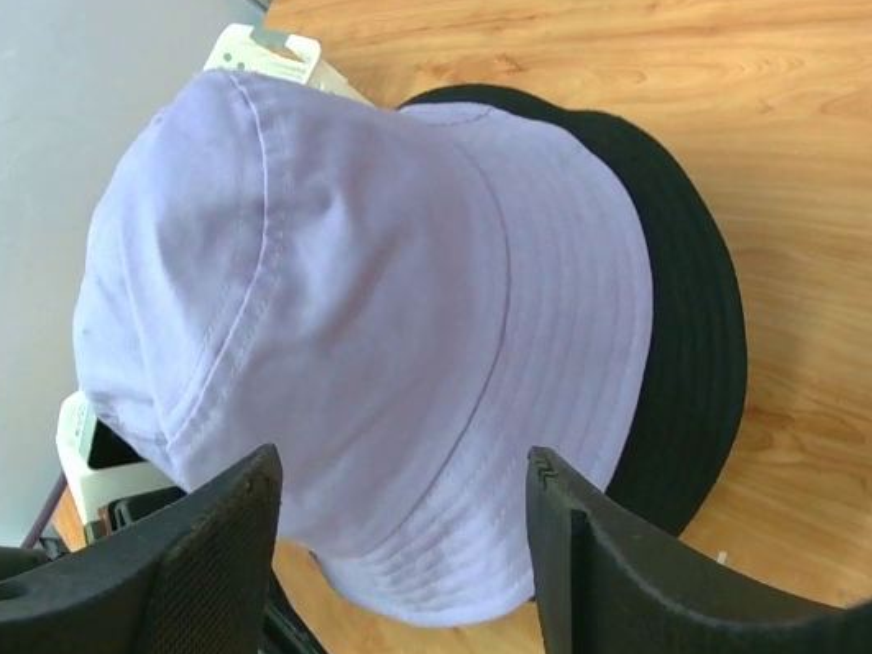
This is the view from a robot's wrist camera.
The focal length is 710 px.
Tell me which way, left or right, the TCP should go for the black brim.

Right.

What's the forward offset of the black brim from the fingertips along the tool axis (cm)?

It's 7.1 cm.

